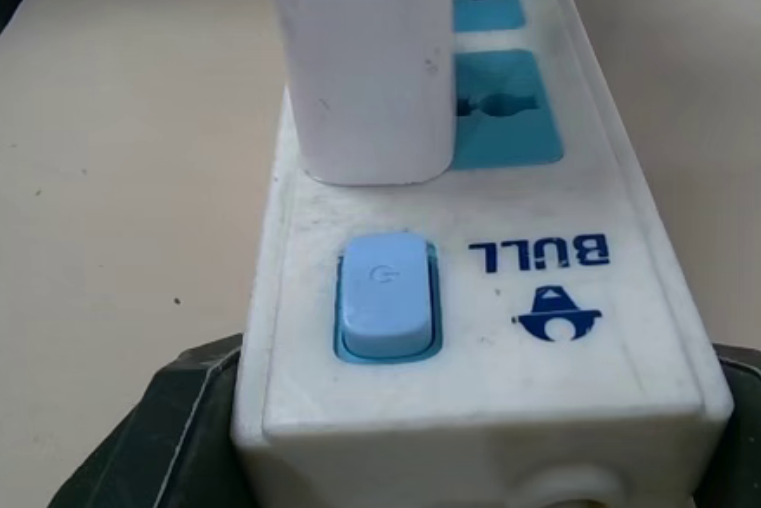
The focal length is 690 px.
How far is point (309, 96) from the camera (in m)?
0.091
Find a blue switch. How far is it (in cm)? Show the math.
Location: (387, 297)
Edges: (337, 297), (435, 297)
Apparent size = 435 - 337 = 98 px
Actual size: about 1.2 cm
Distance from the camera = focal length * actual size / apparent size = 690 * 1.2 / 98 = 8.4 cm
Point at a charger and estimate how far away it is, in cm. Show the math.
Location: (359, 16)
Edges: (283, 31), (453, 29)
Apparent size = sqrt((453 - 283)^2 + (31 - 29)^2) = 170 px
Actual size: about 2.1 cm
Distance from the camera = focal length * actual size / apparent size = 690 * 2.1 / 170 = 8.5 cm
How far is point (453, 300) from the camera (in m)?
0.085
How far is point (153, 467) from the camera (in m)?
0.064
